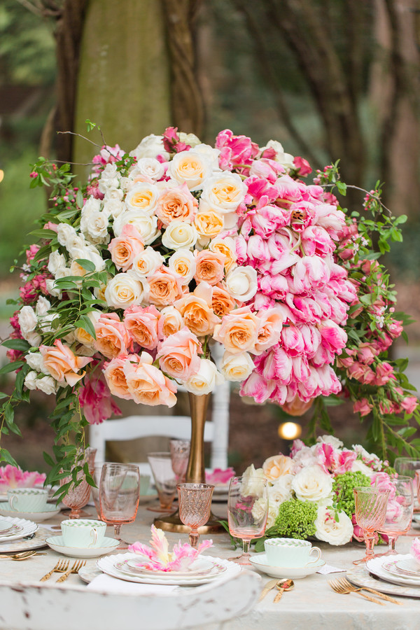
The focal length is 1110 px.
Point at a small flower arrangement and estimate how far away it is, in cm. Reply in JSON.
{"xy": [318, 490], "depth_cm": 240.1}
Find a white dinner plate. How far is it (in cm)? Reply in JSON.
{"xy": [172, 579], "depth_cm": 206.4}
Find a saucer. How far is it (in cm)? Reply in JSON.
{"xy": [284, 570], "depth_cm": 216.5}
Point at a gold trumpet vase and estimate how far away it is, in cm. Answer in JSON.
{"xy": [194, 469], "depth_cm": 259.4}
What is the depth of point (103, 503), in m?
2.354
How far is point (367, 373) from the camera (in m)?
2.590
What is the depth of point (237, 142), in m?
2.532
